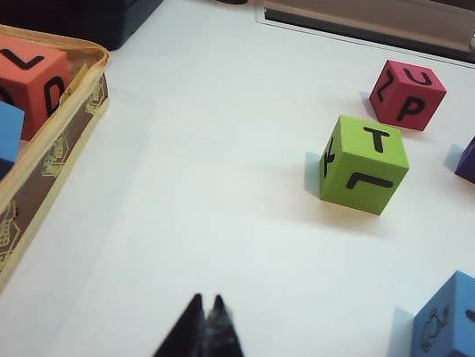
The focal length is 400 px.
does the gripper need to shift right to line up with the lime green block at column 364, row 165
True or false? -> true
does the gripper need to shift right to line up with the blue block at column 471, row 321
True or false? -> true
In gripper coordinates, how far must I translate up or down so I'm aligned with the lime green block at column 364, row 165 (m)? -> down: 0.073m
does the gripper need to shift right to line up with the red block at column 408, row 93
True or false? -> true
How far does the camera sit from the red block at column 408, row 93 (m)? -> approx. 0.412m
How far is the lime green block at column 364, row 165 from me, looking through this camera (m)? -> approx. 0.292m
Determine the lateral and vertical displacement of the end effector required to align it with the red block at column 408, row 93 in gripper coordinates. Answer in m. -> right: 0.170m, down: 0.071m
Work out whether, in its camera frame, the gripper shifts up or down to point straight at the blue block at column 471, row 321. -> down
